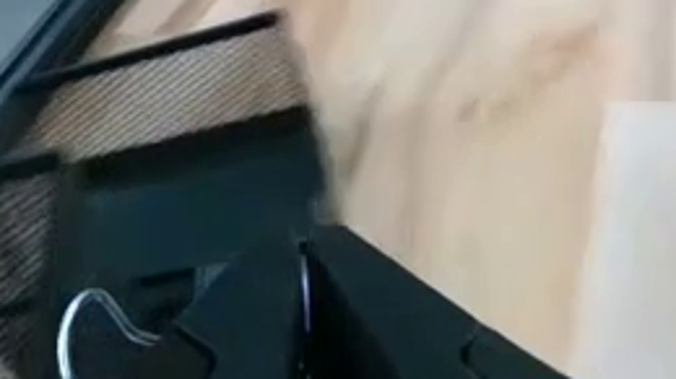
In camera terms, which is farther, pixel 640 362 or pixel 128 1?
pixel 128 1

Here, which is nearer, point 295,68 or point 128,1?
point 295,68

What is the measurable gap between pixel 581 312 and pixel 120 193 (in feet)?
0.54

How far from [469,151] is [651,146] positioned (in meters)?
0.06

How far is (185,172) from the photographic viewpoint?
31.2cm

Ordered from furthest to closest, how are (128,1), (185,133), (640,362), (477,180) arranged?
(128,1), (185,133), (477,180), (640,362)

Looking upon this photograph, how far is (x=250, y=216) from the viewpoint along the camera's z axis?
292 mm

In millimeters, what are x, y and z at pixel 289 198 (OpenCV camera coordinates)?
(-18, 3, 295)

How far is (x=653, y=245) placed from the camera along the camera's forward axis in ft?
0.85

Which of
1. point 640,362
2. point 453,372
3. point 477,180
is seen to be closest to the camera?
point 453,372

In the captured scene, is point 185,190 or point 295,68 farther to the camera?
point 295,68

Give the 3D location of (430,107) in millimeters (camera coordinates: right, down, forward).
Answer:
(33, -31, 317)

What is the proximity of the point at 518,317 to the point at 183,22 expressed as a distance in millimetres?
216

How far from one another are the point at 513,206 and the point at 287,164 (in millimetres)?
80

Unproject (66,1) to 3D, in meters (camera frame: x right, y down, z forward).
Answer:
(-0.130, -0.090, 0.384)

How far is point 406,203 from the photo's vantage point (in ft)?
0.94

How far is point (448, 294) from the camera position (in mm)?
260

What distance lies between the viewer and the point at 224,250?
0.930 feet

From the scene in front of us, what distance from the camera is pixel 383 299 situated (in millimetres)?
83

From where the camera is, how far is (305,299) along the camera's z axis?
9.0cm

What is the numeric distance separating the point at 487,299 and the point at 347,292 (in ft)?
0.59

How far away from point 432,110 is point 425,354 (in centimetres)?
24.9

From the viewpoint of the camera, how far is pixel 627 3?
338mm
